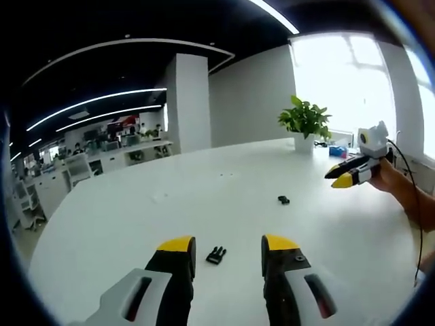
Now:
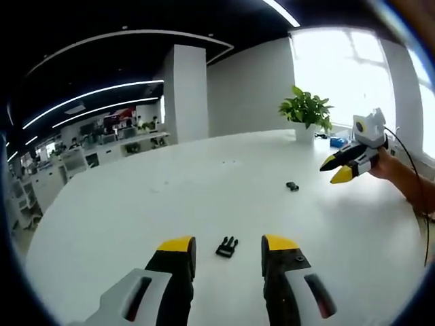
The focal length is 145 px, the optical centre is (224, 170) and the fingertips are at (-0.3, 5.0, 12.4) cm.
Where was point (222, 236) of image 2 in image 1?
[213, 245]
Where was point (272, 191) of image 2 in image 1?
[267, 203]
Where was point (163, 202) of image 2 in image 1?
[163, 212]
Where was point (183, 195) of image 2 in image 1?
[181, 205]
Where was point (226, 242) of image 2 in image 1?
[216, 251]
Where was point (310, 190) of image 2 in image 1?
[307, 201]
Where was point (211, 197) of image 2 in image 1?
[207, 208]
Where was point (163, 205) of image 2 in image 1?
[163, 214]
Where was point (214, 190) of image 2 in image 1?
[211, 202]
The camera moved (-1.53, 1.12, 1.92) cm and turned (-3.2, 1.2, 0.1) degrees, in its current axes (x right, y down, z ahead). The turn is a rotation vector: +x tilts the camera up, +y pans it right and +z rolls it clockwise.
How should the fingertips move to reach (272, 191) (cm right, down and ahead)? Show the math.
Same point in image 1: (267, 203)
Lens distortion: small
Corrected for the turn = (267, 203) rotated by (3.2, -1.2, -0.1) degrees = (263, 194)
Shift in x = 263 − 272 = -9 px, too small to triangulate
Depth by eye ≈ 28.7 cm
Right of the camera ≈ 10.0 cm
Down from the camera ≈ 4.4 cm
Offset = (right, down, depth) − fingertips = (10.0, 4.4, 28.7) − (-0.3, 5.0, 12.4) = (10.3, -0.6, 16.3) cm
Would closing now pinch that exact spot? no
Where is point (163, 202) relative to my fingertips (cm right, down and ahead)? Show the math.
Same point in image 1: (163, 212)
Lens distortion: small
Corrected for the turn = (163, 212) rotated by (3.2, -1.2, -0.1) degrees = (160, 204)
Shift in x = 160 − 163 = -3 px, too small to triangulate
Depth by eye ≈ 26.6 cm
Right of the camera ≈ -12.2 cm
Down from the camera ≈ 6.4 cm
Offset = (right, down, depth) − fingertips = (-12.2, 6.4, 26.6) − (-0.3, 5.0, 12.4) = (-11.9, 1.4, 14.2) cm
Would closing now pinch that exact spot? no
